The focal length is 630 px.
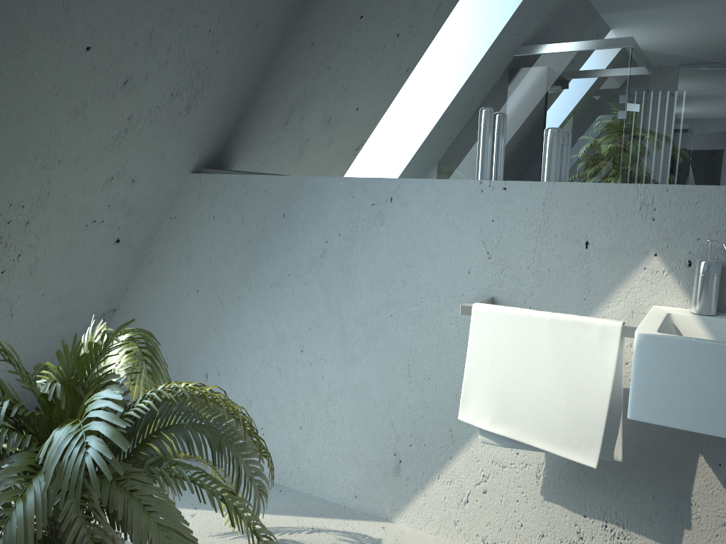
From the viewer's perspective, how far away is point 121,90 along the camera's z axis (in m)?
2.05

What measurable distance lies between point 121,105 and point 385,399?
1346mm

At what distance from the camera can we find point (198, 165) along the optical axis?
2594mm

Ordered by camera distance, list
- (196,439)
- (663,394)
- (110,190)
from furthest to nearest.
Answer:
1. (110,190)
2. (196,439)
3. (663,394)

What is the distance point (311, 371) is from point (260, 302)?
0.34m

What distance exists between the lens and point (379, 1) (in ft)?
7.23

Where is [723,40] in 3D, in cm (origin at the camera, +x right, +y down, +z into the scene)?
(98, -63, 170)

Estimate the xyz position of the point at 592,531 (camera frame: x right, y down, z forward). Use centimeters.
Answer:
(69, 79, 190)

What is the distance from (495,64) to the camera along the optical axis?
2020 millimetres

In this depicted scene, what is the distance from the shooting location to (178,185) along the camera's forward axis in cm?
259

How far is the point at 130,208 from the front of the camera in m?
2.48

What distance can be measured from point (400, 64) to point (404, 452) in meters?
1.36

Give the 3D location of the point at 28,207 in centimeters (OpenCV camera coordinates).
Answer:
(-112, -22, 211)

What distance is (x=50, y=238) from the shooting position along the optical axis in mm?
2287

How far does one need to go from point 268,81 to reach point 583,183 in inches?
51.7

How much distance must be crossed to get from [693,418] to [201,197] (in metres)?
1.93

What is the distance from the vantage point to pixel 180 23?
6.64ft

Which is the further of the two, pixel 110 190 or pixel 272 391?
pixel 272 391

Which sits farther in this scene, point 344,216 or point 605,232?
point 344,216

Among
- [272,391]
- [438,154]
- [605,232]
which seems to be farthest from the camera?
[272,391]

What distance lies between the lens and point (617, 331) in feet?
5.28

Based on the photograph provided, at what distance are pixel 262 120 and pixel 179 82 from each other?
1.33ft
